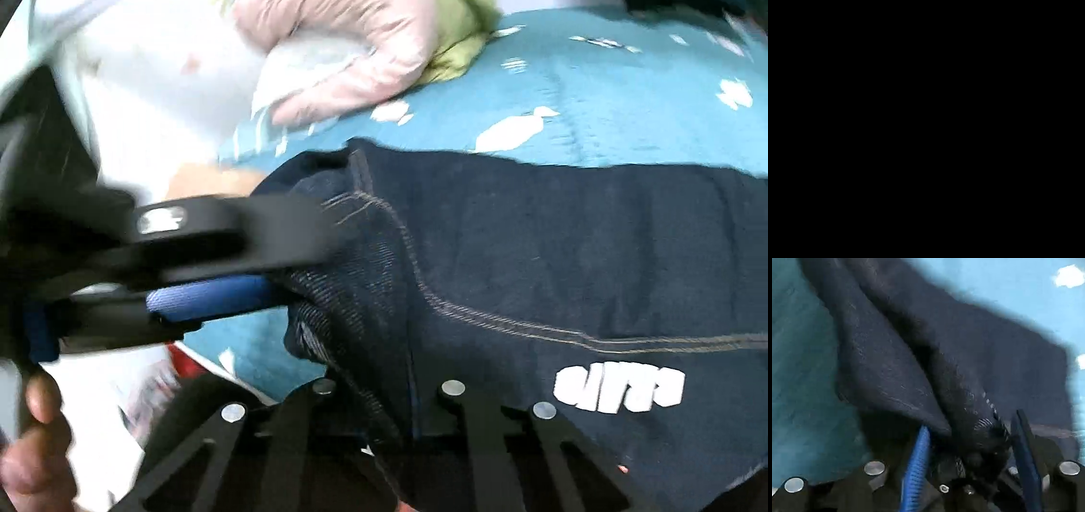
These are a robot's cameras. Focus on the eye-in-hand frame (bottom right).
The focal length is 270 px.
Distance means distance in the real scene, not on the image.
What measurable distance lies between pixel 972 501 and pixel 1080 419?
1.351 feet

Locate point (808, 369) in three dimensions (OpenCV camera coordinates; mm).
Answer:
(-109, -11, 231)

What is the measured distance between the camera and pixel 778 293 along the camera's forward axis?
22.6 centimetres

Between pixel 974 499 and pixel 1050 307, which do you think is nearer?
pixel 974 499

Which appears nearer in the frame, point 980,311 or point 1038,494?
point 1038,494

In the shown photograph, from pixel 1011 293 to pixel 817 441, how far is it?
1.248ft

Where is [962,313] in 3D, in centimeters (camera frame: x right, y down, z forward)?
(4.1, -8.8, 32.6)

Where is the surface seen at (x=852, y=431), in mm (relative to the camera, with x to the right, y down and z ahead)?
(-69, 43, 239)

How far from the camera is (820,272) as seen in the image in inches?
5.36

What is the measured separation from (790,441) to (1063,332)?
1.690 ft

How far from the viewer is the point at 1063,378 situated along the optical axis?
16.42 inches

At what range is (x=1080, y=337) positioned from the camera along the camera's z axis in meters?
0.547

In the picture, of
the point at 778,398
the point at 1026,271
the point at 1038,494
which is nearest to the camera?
the point at 1038,494

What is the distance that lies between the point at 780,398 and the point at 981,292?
31.4 centimetres

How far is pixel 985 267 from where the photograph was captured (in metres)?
0.414

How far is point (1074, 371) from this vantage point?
1.604ft

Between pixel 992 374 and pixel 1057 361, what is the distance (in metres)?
0.159

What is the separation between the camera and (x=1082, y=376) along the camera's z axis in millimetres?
501

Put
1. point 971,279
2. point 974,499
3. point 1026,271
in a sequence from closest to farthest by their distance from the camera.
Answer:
1. point 974,499
2. point 971,279
3. point 1026,271

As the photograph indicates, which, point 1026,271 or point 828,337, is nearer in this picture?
point 828,337

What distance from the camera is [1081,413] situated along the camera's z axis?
462 millimetres

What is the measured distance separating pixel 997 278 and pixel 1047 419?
9.66 inches

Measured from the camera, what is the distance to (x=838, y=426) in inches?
9.21
